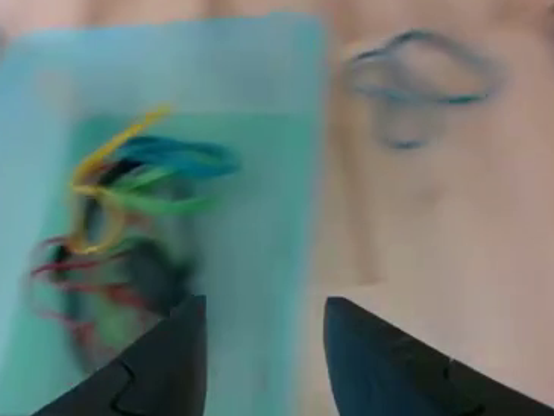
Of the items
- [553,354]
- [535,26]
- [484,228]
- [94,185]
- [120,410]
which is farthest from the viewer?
[535,26]

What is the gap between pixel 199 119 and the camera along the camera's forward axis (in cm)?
30.9

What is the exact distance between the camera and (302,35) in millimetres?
248

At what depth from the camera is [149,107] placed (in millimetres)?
312

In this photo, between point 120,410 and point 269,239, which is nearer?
point 120,410

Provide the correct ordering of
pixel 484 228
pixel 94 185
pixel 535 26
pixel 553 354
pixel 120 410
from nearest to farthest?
1. pixel 120 410
2. pixel 553 354
3. pixel 484 228
4. pixel 94 185
5. pixel 535 26

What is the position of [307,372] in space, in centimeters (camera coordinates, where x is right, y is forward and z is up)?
(1.4, 23.6, -7.9)

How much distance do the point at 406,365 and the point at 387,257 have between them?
184 millimetres

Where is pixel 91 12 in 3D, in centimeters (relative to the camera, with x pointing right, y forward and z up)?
(-14.2, 36.8, 14.9)

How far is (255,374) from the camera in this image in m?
0.239

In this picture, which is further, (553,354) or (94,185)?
(94,185)

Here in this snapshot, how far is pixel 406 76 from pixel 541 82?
0.228ft

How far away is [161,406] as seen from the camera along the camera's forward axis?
59mm

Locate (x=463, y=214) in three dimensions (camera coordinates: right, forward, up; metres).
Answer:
(0.093, 0.259, -0.004)

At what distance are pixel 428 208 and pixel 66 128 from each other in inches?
9.15

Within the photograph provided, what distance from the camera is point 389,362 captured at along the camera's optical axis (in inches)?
2.96

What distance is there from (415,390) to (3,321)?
27.3 cm

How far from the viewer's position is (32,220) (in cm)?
29.6

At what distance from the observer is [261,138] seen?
295 millimetres

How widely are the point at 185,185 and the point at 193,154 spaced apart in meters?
0.019

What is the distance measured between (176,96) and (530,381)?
0.780 ft

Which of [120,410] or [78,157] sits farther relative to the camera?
[78,157]

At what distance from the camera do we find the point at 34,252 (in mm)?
286
